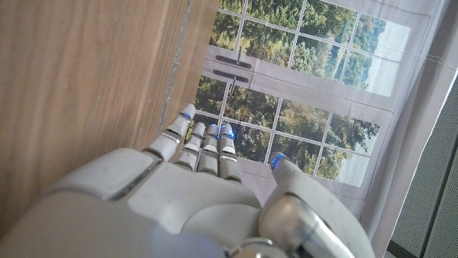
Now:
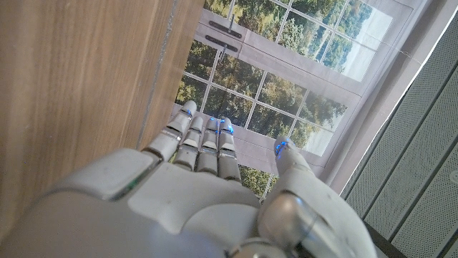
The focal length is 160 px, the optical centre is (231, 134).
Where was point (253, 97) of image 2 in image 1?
[270, 127]
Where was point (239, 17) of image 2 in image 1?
[246, 48]
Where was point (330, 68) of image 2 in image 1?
[352, 86]
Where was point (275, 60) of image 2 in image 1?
[290, 85]
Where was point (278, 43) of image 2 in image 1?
[290, 68]
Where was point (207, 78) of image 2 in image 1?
[217, 113]
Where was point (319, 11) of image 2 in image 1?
[330, 32]
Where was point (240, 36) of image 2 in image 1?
[249, 67]
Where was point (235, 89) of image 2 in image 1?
[250, 121]
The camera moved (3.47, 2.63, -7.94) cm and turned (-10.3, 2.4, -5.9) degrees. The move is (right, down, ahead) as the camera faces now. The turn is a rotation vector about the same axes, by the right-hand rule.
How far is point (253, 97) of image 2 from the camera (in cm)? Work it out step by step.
Same point in image 1: (270, 127)
Lens distortion: small
Without the rotation = (270, 127) rotated by (10.3, -2.4, 5.9) degrees = (266, 102)
Parallax in x = 266 - 253 = 13 px
Pixels from centre = 266 - 231 = 35 px
Depth = (focal length * move right - pixels from centre * move ahead) / parallax = (160 * 3.47 - 35 * (-7.94)) / 13 = (555.2 - (-277.9)) / 13 = 833.1 / 13 = 64.1 cm
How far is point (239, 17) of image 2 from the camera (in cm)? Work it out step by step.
Same point in image 1: (246, 48)
Lens distortion: small, but non-square pixels can throw off triangulation
Depth ≈ 57.4 cm
